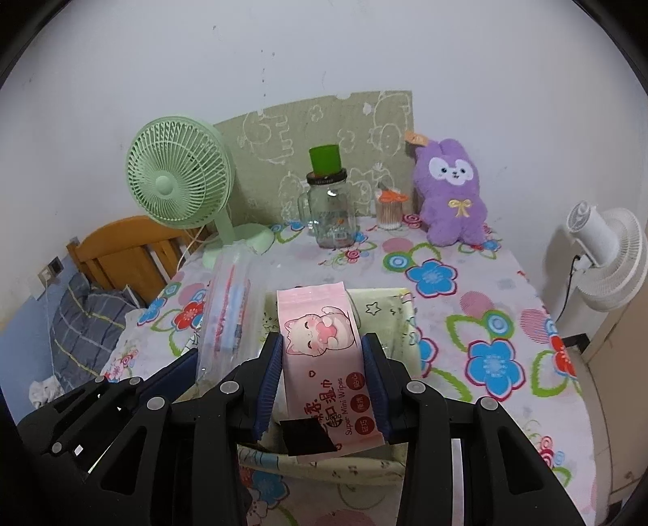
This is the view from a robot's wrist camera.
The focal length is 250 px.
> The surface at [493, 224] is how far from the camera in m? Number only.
0.514
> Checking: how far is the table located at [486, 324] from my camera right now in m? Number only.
0.267
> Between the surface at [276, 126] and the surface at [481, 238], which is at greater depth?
surface at [276, 126]
